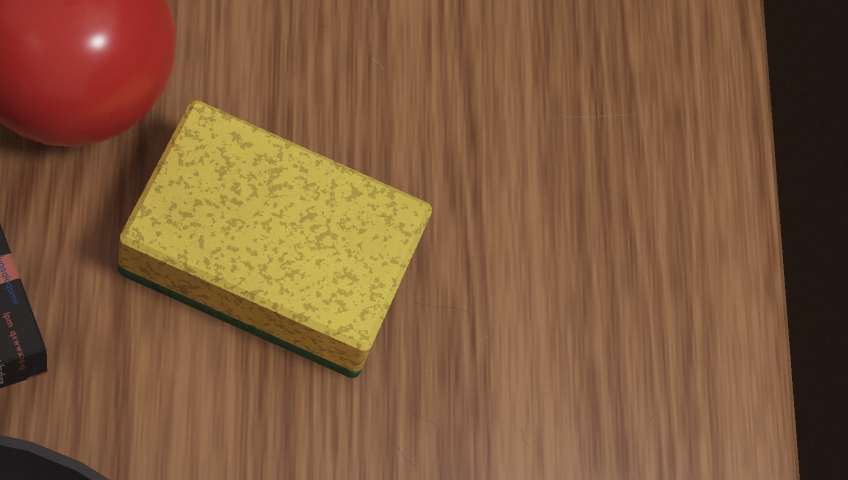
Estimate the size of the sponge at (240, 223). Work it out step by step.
Actual size ≈ 8.7 cm
Edge pixels: (148, 182), (395, 293)
Size in pixels = sqrt((395 - 148)^2 + (293 - 182)^2) = 271 px
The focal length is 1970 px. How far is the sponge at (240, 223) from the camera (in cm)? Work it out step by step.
Distance from the camera = focal length * actual size / size in pixels = 1970 * 8.7 / 271 = 63.2 cm
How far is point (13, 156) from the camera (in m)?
0.66
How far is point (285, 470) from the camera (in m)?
0.63
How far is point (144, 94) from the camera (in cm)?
63.1
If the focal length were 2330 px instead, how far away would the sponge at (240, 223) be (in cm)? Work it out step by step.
Distance from the camera = focal length * actual size / size in pixels = 2330 * 8.7 / 271 = 74.8 cm
